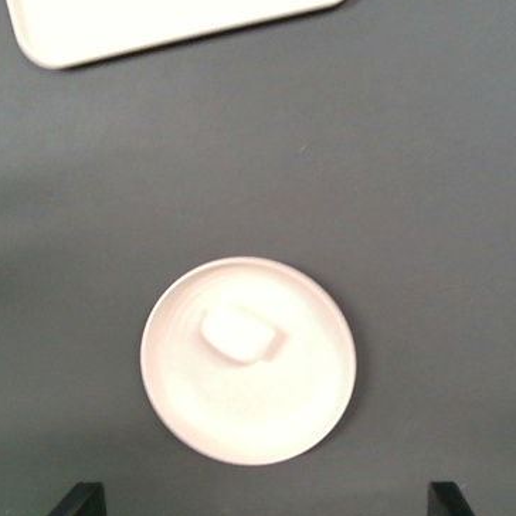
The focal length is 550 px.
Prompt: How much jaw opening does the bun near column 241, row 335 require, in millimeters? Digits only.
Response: 45

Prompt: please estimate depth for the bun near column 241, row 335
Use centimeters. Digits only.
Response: 48.3

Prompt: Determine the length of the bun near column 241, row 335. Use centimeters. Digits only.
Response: 6.7

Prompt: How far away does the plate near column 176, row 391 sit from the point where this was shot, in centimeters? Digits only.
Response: 52.4

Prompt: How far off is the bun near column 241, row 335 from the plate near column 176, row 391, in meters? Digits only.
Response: 0.096

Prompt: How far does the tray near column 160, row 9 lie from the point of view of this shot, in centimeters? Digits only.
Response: 46.4

